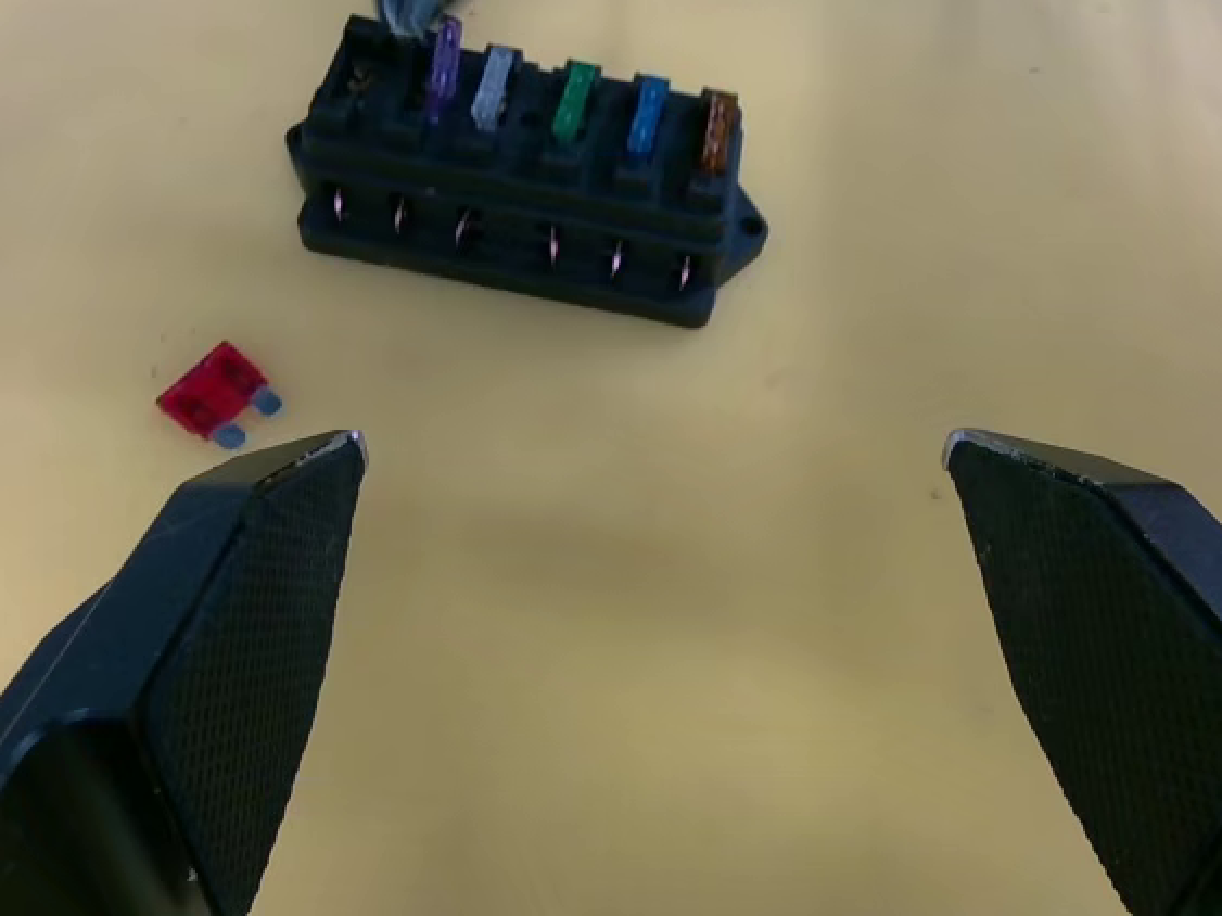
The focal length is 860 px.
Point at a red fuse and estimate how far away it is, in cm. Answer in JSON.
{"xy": [222, 385], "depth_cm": 17.6}
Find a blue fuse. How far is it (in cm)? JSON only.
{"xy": [652, 85], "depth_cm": 17.7}
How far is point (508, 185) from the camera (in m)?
0.174
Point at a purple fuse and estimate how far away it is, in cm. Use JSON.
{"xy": [450, 37], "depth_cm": 17.2}
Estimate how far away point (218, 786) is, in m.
0.064
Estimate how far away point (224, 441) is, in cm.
17.1
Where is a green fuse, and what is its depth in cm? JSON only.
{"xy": [580, 74], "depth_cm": 17.6}
